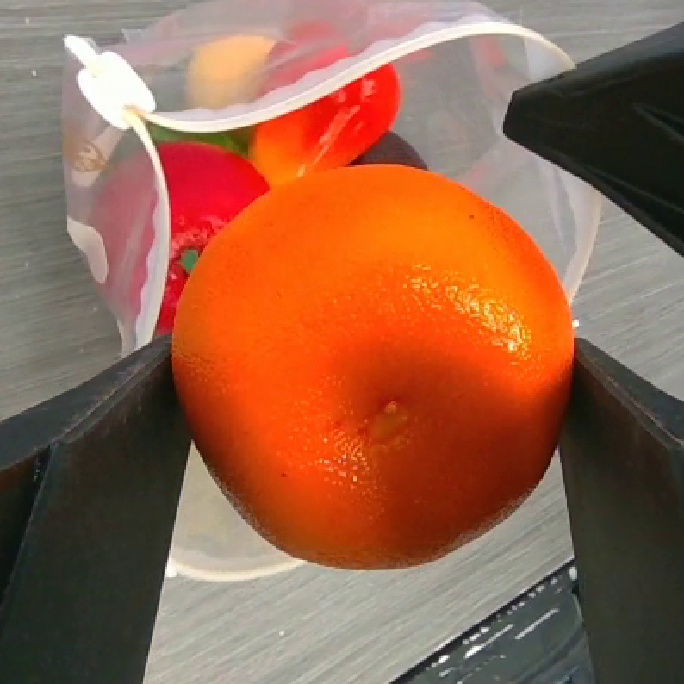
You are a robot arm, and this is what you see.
Could you tell me whether the orange toy seen at (373, 338) would fit into a gap 3.9 cm wide?
no
